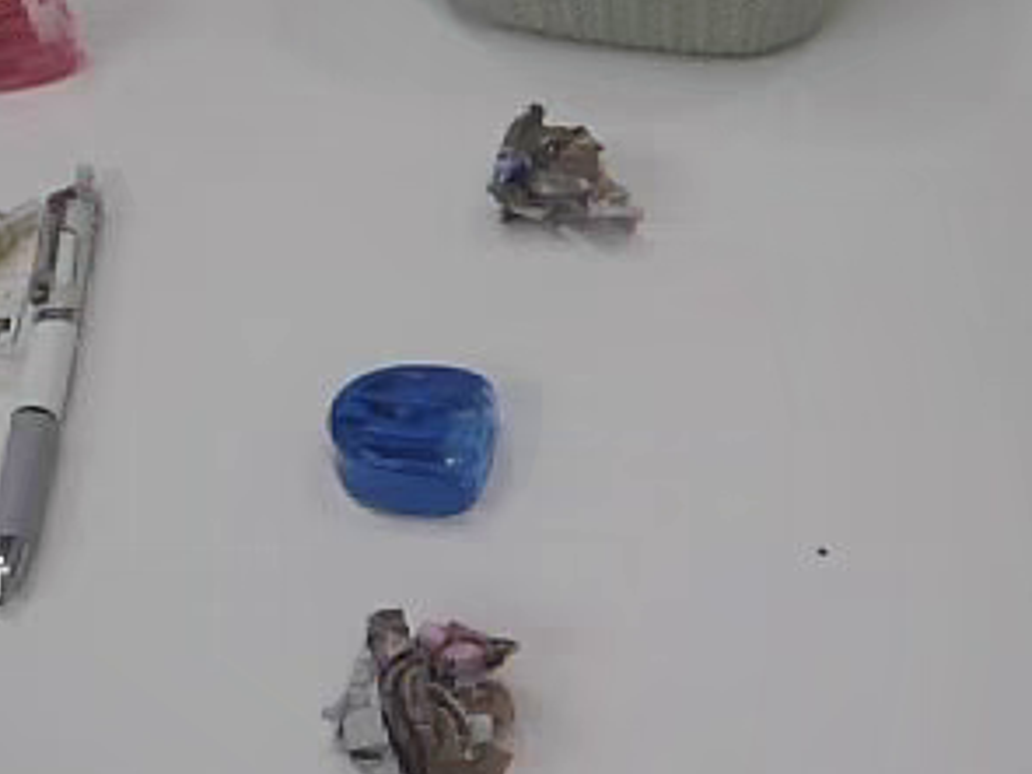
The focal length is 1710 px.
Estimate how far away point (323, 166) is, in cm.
50.2
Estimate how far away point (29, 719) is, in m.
0.391
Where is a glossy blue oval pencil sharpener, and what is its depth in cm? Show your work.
Pixel: (414, 425)
Edge pixels: (334, 441), (495, 441)
Size in pixels = 495 - 334 = 161 px
Actual size ≈ 3.9 cm
Depth = focal length · actual size / size in pixels = 1710 · 3.9 / 161 = 41.4 cm
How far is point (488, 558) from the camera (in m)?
0.415
